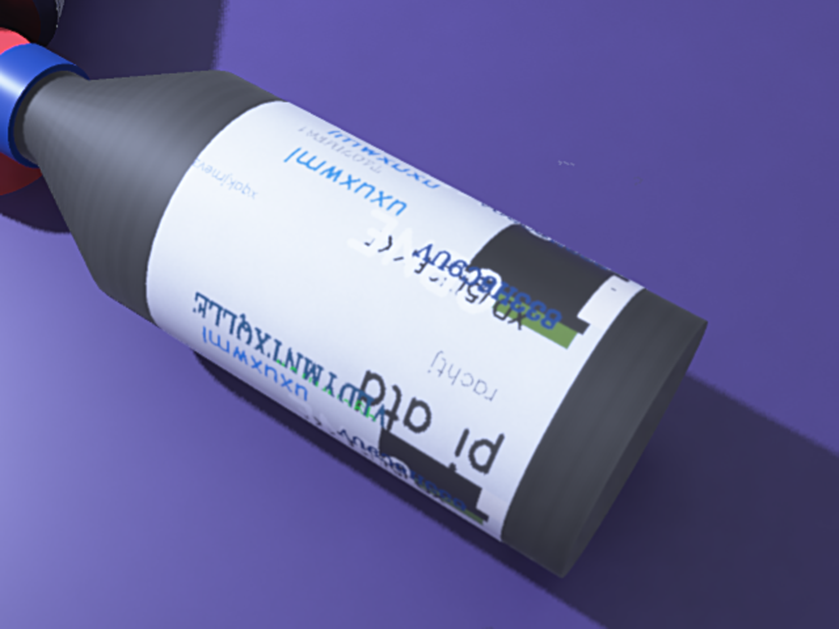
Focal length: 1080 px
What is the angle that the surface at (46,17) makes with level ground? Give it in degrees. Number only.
82
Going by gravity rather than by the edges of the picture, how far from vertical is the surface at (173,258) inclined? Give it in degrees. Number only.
37
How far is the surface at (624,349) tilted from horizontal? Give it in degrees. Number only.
5
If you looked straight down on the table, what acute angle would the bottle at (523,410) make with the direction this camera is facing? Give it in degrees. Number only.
57
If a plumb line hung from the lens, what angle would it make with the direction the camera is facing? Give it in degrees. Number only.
31
